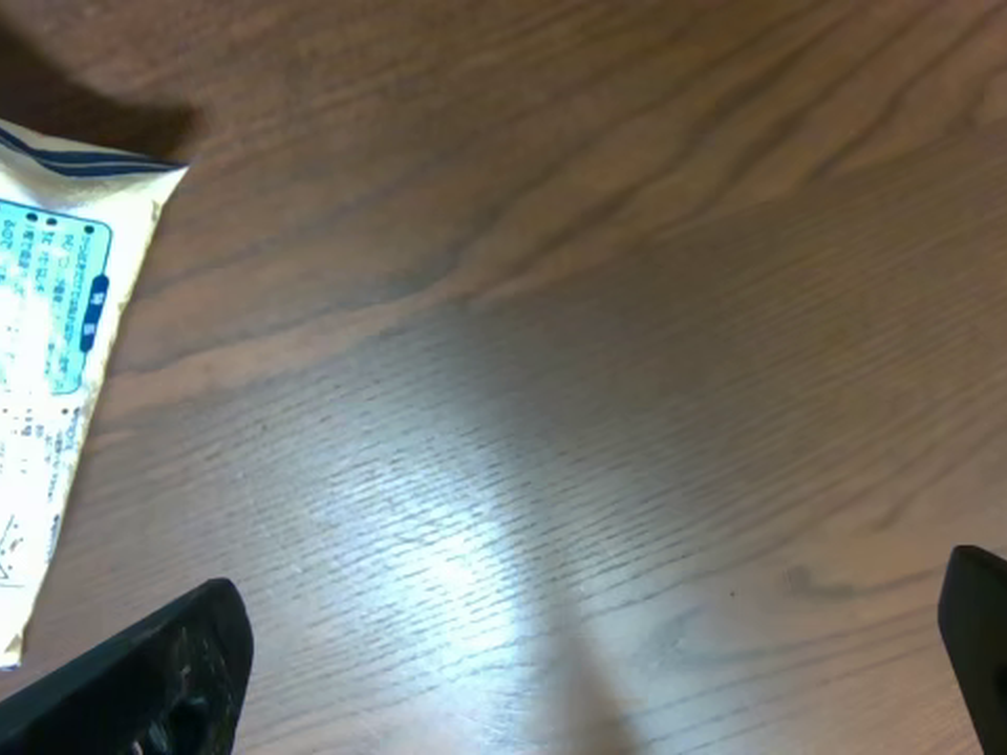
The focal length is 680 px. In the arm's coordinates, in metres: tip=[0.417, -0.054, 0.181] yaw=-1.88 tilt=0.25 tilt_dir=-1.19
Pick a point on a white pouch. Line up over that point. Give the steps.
White pouch: at (32, 206)
Where the gripper would land: (488, 338)
Gap right in the image ≈ -0.132 m
Gap up in the image ≈ 0.053 m
Image right, in the arm's axes = (cos(yaw), sin(yaw)) = (cos(-1.88), sin(-1.88)) = (-0.304, -0.953)
Image up, in the arm's axes = (-sin(yaw), cos(yaw)) = (0.953, -0.304)
Move = gap right × image right + gap up × image up = -0.132 × (-0.304, -0.953) + 0.053 × (0.953, -0.304) = (0.091, 0.110) m
Goal = tip + move = (0.417, -0.054) + (0.091, 0.110) = (0.508, 0.056) m
Distance to move = √(0.091² + 0.110²) = 0.143 m
Lined up to begin with (within 0.02 m)? 0.143 ≥ 0.02, so no
